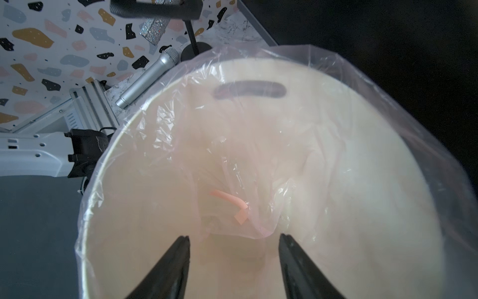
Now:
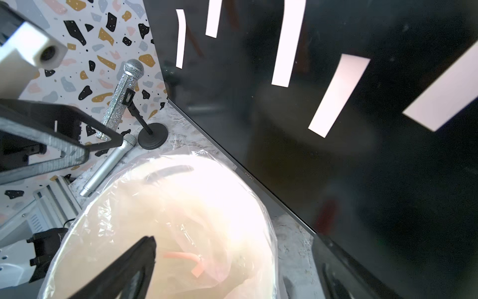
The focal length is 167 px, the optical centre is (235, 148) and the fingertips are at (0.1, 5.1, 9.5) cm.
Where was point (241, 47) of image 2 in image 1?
out of view
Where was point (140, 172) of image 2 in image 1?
[222, 71]
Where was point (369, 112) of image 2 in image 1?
out of view
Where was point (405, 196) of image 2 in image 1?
out of view
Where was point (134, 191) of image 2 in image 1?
[199, 102]
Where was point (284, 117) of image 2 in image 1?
out of view
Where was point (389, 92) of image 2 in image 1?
out of view
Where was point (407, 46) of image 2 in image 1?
out of view
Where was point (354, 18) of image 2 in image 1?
out of view
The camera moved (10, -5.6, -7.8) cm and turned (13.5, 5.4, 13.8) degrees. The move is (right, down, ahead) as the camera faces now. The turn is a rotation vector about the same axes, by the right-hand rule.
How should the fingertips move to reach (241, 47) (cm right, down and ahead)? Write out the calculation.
Match in image 1: out of view, so can't triangulate
Depth ≈ 21.8 cm
Right of the camera ≈ 0.7 cm
Down from the camera ≈ -12.2 cm
Offset = (right, down, depth) - fingertips = (0.7, -12.2, 21.8) - (0.1, 5.1, 9.5) = (0.6, -17.3, 12.3) cm
If I closed now, would that point be between the fingertips? no
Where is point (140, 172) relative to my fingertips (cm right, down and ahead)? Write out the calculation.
Match in image 1: (222, 71)
Lens distortion: small
Without the rotation = (222, 71) rotated by (-13.5, -5.4, -13.8) degrees = (195, 120)
Shift in x = 195 - 140 = 55 px
Pixels from centre = 195 - 235 = -40 px
Depth = (focal length × move right - pixels from centre × move ahead) / shift = (167 × 10 - (-40) × (-7.8)) / 55 = (1670 - 312) / 55 = 1358 / 55 = 24.7 cm
Right of the camera ≈ -14.1 cm
Down from the camera ≈ 3.2 cm
Offset = (right, down, depth) - fingertips = (-14.1, 3.2, 24.7) - (0.1, 5.1, 9.5) = (-14.2, -1.9, 15.2) cm
If I closed now, would that point be between the fingertips? no
